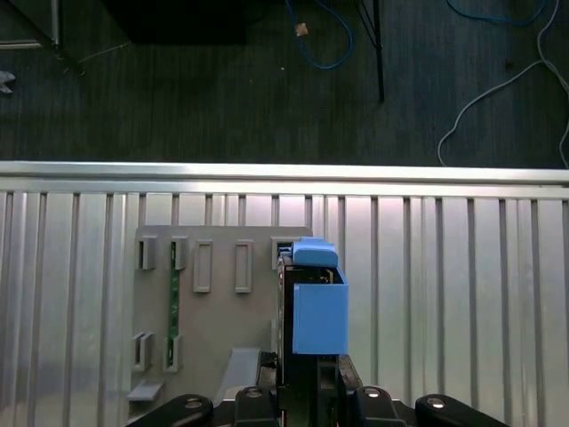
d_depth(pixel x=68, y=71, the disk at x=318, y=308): 113.0 cm.
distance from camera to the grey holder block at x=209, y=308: 40.2 cm.
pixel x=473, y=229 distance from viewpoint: 42.8 cm.
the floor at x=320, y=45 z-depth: 128.5 cm.
